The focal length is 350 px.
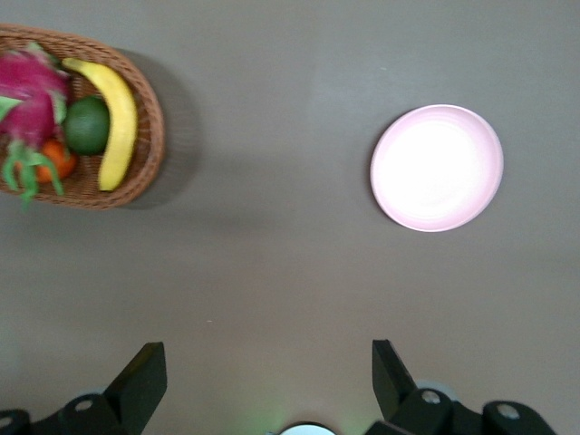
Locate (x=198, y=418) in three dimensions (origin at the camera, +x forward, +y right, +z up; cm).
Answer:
(71.8, -19.3, -41.2)

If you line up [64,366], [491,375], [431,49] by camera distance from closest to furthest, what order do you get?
[431,49] → [491,375] → [64,366]

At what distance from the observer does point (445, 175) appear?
1.817 feet

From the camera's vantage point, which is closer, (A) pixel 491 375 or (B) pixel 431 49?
(B) pixel 431 49

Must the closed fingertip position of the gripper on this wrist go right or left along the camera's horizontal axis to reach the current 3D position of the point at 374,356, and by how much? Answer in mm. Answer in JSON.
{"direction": "right", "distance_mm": 44}

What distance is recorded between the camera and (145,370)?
0.422 ft

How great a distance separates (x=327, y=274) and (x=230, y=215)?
7.79 inches

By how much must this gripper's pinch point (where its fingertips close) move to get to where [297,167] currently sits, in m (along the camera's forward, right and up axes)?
(0.411, 0.020, 0.144)

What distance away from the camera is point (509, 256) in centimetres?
58.8

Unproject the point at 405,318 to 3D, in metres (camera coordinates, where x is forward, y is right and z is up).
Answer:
(0.630, 0.204, -0.180)

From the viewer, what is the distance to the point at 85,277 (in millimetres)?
653

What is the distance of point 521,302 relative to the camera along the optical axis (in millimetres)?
608

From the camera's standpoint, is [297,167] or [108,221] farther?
[108,221]

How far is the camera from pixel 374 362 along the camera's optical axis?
145mm

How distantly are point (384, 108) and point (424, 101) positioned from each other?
0.06 m

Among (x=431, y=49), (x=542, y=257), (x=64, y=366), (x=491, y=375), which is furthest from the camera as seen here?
(x=64, y=366)

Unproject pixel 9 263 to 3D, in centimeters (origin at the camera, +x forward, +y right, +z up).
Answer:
(65.5, -53.4, -8.4)

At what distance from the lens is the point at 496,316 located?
2.026ft

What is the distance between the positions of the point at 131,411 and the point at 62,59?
1.911 ft

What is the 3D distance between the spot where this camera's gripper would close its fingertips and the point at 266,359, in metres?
0.55

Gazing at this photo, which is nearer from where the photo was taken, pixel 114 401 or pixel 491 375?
pixel 114 401

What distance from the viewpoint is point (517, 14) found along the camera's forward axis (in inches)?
19.63

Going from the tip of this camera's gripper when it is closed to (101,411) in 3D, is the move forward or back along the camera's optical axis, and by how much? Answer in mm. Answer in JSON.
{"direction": "back", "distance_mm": 64}

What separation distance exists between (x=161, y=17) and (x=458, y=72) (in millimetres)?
457

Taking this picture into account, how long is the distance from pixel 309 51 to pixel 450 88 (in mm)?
222

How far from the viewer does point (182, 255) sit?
628 mm

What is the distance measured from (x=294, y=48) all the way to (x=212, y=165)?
22.4 cm
